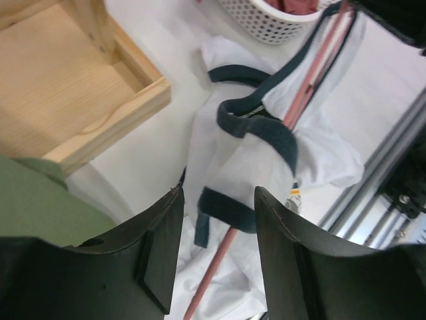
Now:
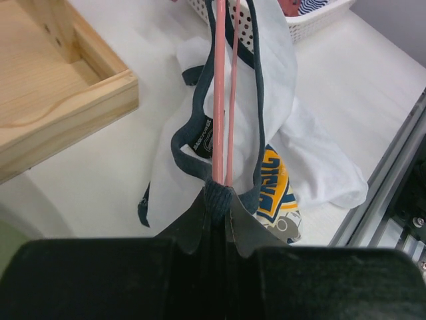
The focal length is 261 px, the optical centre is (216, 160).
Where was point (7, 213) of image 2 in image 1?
[83, 193]
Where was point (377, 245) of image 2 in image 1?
[366, 217]
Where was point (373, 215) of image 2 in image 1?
[366, 192]
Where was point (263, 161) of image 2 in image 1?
hidden
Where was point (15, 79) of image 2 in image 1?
[71, 83]
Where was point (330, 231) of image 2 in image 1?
[326, 206]
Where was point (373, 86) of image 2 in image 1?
[385, 68]
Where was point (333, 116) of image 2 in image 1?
[342, 102]
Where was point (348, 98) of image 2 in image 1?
[358, 82]
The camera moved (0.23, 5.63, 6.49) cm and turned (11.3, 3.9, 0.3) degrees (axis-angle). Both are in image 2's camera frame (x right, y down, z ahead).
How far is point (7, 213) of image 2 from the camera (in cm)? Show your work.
In image 1: (83, 193)
Lens distortion: small
Corrected for the turn = (83, 193) rotated by (-11.3, -3.9, -0.3) degrees = (53, 251)
Disparity in x = 53 − 7 = 46 px
Pixels from centre = 53 − 216 = -163 px
Depth = (focal length × move right − pixels from centre × move ahead) ÷ disparity = (261 × 0.23 − (-163) × 6.49) ÷ 46 = (60.03 − (-1057.87)) ÷ 46 = 1117.9 ÷ 46 = 24.3 cm
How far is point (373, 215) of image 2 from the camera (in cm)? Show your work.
In image 1: (366, 192)
Lens distortion: small
Corrected for the turn = (366, 192) rotated by (-11.3, -3.9, -0.3) degrees = (349, 243)
Disparity in y = 243 − 215 = 28 px
Pixels from centre = 243 − 160 = 83 px
Depth = (focal length × move down − pixels from centre × move ahead) ÷ disparity = (261 × 5.63 − 83 × 6.49) ÷ 28 = (1469.43 − 538.67) ÷ 28 = 930.76 ÷ 28 = 33.2 cm
